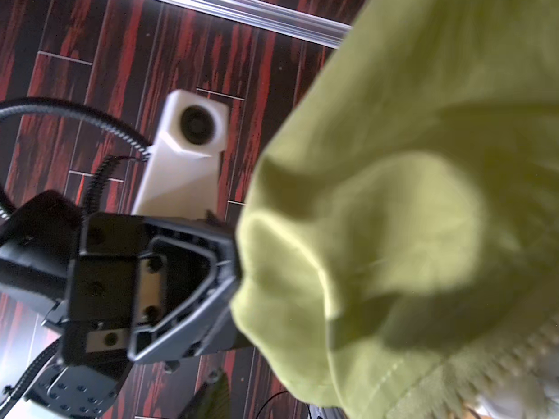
- the depth at point [93, 43]?
- About 71.7 cm.
- camera to point [124, 357] distance pls
- Looks like 15.9 cm.
- distance from camera to point [52, 181]?
- The camera is 69.0 cm from point [52, 181].
- hey which is further back, point [119, 345] or point [240, 147]
- Probably point [240, 147].
- Depth reading at point [96, 29]?
- I'd estimate 72.0 cm.
